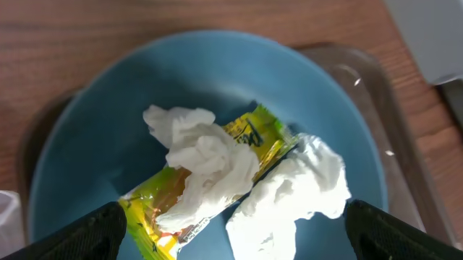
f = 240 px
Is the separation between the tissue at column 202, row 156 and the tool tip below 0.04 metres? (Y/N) N
